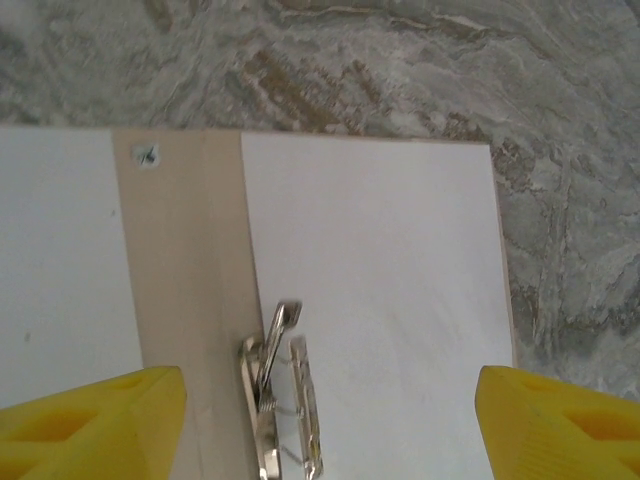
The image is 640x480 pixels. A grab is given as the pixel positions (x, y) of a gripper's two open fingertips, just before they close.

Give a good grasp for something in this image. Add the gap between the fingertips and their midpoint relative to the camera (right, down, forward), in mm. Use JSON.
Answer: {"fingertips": [[221, 369], [293, 362]], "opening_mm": 38, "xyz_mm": [-32, 62, 193]}

